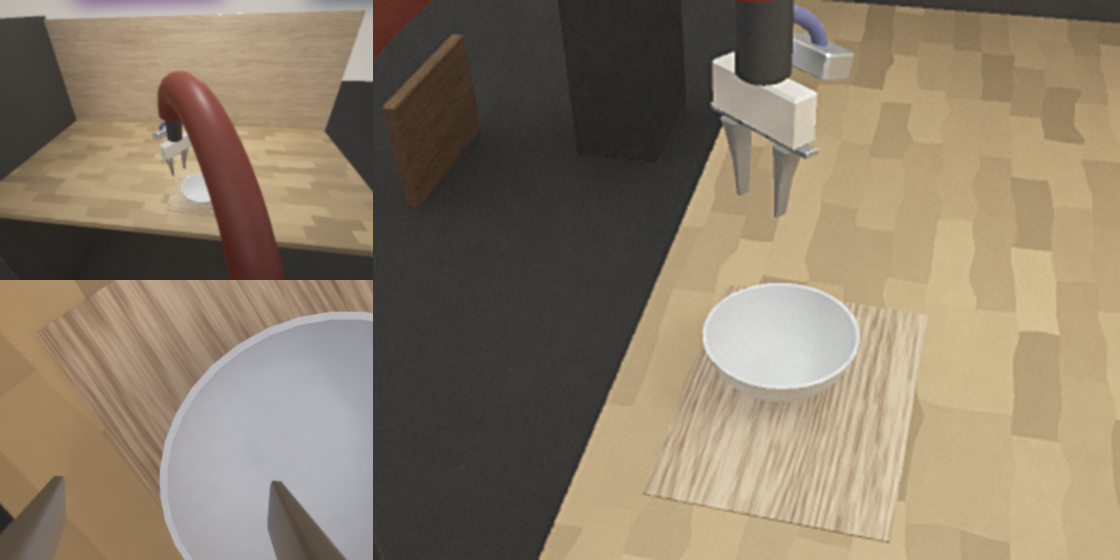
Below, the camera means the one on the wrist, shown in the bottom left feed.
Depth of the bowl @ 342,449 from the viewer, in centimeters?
The bowl @ 342,449 sits about 27 cm away.
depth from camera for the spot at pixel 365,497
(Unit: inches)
Somewhere near 11 in.
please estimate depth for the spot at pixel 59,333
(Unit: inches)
Roughly 10 in from the viewpoint.
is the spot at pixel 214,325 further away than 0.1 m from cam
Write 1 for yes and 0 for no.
1
